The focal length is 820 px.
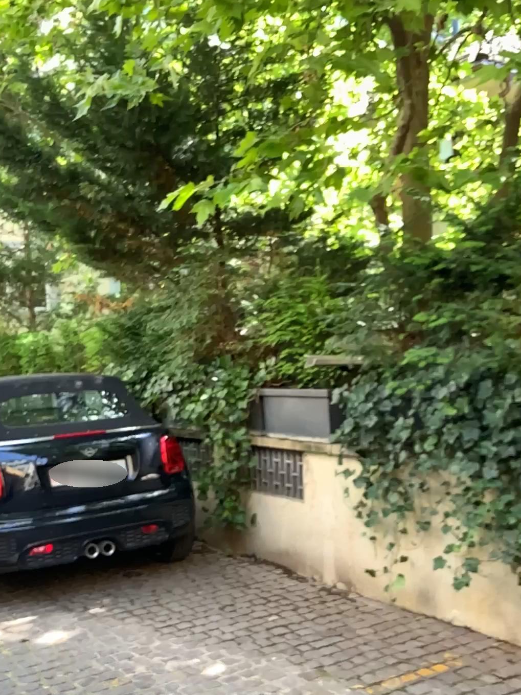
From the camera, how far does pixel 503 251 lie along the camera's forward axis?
407 cm

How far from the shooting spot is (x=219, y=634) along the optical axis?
4219mm

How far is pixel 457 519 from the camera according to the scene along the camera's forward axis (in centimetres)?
412

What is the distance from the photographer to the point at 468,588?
4.18 m

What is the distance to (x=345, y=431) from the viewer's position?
182 inches

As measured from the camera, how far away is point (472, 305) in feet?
13.8

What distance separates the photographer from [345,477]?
4.65m

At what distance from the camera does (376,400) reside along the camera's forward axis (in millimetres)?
4514

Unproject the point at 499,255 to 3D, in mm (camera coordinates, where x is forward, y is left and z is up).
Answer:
(4099, -1176, 451)

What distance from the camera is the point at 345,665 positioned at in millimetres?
3701
